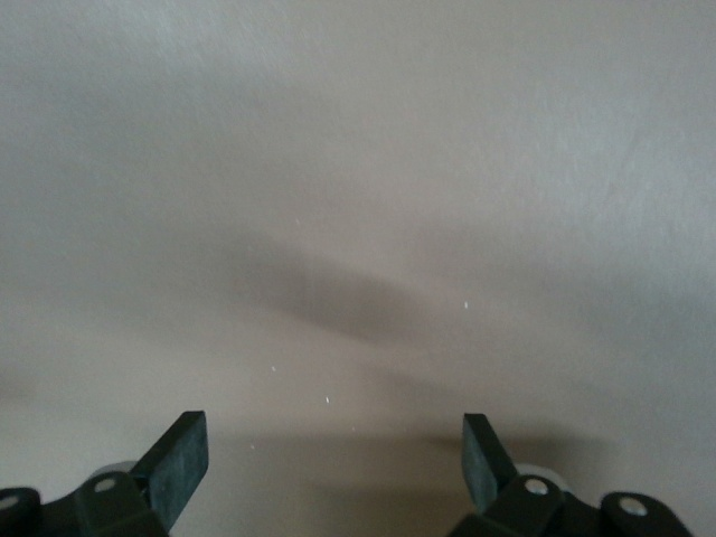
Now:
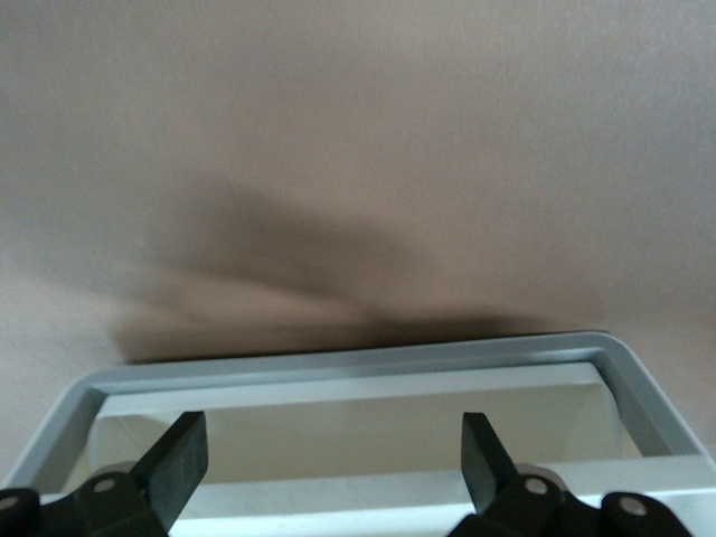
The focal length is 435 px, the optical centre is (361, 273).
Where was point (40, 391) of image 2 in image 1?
out of view
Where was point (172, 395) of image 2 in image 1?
out of view
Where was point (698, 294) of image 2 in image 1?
out of view
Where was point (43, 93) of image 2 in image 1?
[295, 507]
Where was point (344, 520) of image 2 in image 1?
out of view
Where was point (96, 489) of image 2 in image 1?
on the gripper
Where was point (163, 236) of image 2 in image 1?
out of view
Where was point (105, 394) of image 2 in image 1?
out of view
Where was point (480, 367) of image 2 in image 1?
out of view
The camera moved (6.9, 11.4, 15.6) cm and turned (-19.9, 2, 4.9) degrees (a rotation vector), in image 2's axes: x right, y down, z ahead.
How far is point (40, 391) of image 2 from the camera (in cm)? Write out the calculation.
In image 1: out of view, so can't triangulate
Depth ≈ 25.4 cm
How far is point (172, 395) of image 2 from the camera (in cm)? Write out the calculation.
In image 1: out of view, so can't triangulate
Depth ≈ 21.7 cm
